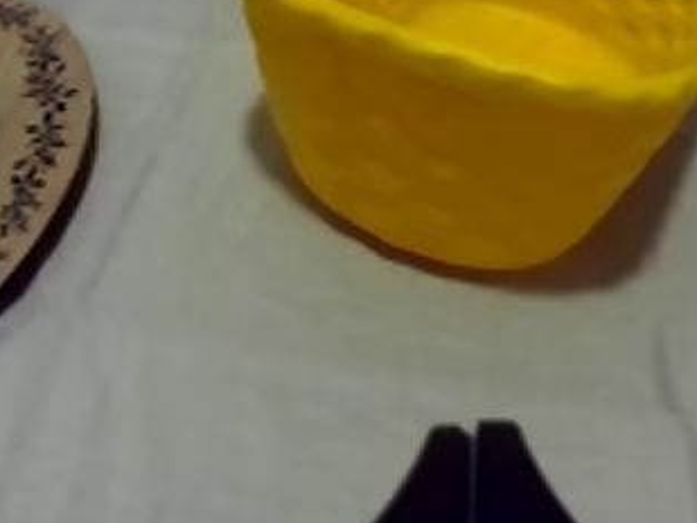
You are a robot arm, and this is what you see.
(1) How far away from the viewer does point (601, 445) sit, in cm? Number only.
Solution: 29.1
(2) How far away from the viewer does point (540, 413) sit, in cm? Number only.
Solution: 30.0
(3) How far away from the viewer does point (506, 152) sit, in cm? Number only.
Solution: 28.1
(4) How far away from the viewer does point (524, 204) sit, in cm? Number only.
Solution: 30.1
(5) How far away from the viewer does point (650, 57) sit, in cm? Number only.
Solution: 42.1
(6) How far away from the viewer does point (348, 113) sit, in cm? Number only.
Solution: 29.9
